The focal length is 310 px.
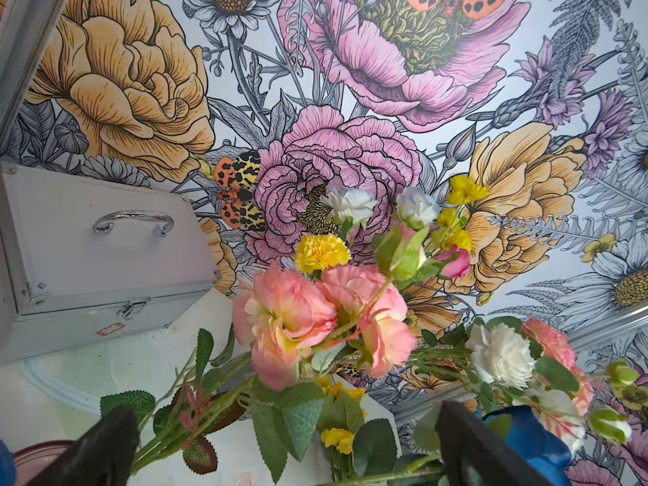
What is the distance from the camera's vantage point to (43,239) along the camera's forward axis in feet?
0.951

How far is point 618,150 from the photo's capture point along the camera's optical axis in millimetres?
591

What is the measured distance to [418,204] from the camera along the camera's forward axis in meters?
0.528

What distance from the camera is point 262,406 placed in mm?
173

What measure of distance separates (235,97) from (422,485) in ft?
1.598

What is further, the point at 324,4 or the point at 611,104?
the point at 611,104

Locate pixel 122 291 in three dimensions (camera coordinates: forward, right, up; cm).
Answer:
(33.7, -23.3, -5.3)

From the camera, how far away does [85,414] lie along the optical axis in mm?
370

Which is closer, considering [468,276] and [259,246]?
[259,246]

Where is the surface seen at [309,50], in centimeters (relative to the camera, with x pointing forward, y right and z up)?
(45.0, -2.3, 25.7)

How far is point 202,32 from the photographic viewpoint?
420mm

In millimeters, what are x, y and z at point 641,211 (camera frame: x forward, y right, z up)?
(669, 600, 55)

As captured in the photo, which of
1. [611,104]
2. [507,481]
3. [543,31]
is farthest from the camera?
[611,104]

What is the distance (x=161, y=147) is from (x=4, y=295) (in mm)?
302

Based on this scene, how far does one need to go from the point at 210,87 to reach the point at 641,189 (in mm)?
779

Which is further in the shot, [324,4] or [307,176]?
[307,176]

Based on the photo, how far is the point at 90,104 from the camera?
45.3 cm

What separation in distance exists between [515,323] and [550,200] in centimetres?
31.4

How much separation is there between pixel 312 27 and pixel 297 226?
1.012 feet

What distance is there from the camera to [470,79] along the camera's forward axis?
1.635ft

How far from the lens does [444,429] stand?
0.322 feet

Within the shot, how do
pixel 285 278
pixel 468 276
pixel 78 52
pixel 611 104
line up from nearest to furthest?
pixel 285 278
pixel 78 52
pixel 611 104
pixel 468 276

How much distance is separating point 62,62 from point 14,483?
0.526 m
